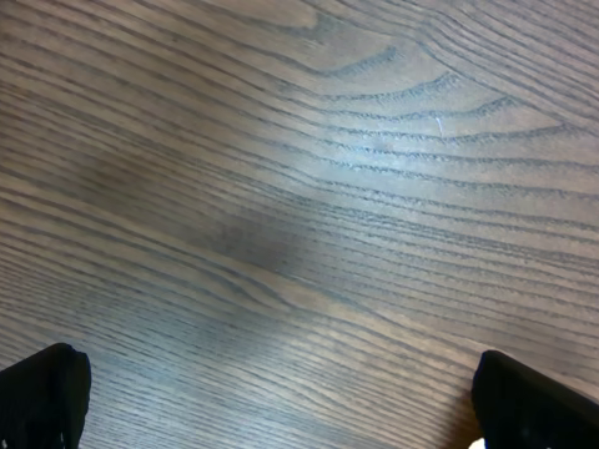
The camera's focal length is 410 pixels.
[request] How far is the spot at pixel (x=97, y=223) from me, looking through this camera? Answer in centimeters. Round it. Don't use digits.
[reply] nineteen centimetres
[request] Which is nearer to the camera, would you say: the spot at pixel (x=315, y=36) or the spot at pixel (x=333, y=419)?
[reply] the spot at pixel (x=315, y=36)
[request] Give the depth of the spot at pixel (x=533, y=247) relative to the camera. Answer in centimeters. Round it. Don't use digits.
[reply] twenty-two centimetres
[request] Compute the depth of the spot at pixel (x=48, y=31) in camera coordinates. Answer in centimeters. Round it. Don't use digits.
[reply] seventeen centimetres
